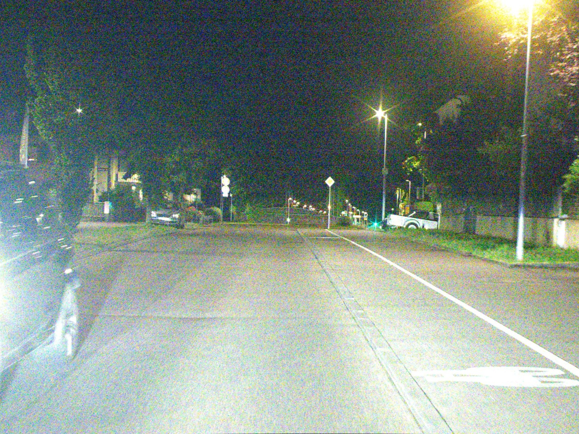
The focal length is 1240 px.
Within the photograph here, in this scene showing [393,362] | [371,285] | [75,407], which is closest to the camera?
[75,407]

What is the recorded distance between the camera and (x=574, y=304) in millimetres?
17401

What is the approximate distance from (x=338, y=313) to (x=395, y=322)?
173cm

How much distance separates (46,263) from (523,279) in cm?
1475

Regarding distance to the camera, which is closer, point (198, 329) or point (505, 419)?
point (505, 419)

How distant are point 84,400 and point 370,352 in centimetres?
380

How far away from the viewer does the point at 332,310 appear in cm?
1658

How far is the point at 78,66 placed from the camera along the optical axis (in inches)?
1315

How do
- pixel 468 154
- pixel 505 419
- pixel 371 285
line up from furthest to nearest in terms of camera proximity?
pixel 468 154 → pixel 371 285 → pixel 505 419

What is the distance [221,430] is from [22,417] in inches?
59.4

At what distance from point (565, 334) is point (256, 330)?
3.48 metres

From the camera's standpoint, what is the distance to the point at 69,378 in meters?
10.5

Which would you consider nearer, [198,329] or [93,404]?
[93,404]

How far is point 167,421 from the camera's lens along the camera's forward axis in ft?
27.7

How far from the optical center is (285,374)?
34.9 ft

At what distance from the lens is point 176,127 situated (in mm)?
52823

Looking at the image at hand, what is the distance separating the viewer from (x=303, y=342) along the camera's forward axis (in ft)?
42.7

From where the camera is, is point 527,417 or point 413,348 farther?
point 413,348

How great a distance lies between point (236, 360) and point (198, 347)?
1.04m

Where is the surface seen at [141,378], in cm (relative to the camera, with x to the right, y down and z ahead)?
(-125, 135, 1046)

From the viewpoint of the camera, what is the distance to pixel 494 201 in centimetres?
4499

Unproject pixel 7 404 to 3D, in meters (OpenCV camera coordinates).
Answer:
(-1.90, 1.25, 8.37)

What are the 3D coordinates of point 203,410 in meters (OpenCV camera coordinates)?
(-0.61, 1.37, 8.87)
